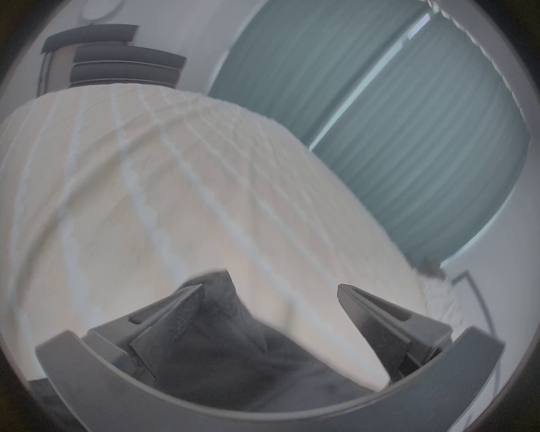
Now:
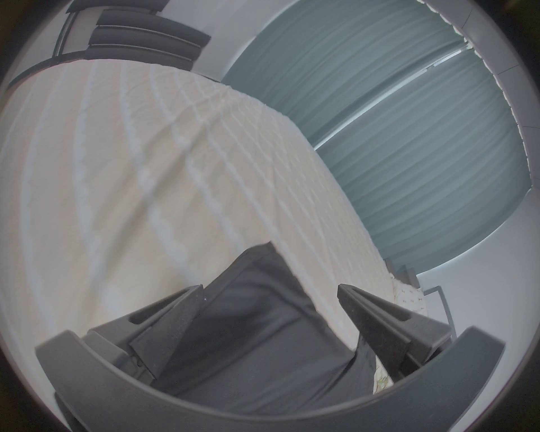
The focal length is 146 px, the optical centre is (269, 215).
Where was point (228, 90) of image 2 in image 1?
[200, 98]
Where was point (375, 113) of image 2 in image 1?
[365, 100]
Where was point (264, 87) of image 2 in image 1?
[249, 98]
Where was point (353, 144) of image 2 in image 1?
[349, 137]
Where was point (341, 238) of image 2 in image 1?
[353, 239]
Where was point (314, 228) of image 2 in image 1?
[315, 231]
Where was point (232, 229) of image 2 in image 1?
[169, 246]
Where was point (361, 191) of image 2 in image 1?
[367, 185]
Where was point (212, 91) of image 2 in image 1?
[180, 98]
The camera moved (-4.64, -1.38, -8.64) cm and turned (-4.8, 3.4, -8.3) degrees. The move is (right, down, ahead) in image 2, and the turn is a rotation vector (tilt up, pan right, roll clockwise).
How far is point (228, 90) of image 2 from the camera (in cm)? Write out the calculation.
Match in image 1: (200, 98)
Lens distortion: too large to triangulate
Depth ≈ 43.9 cm
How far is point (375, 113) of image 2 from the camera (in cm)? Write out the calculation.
Match in image 1: (365, 100)
Lens distortion: too large to triangulate
Depth ≈ 91.8 cm
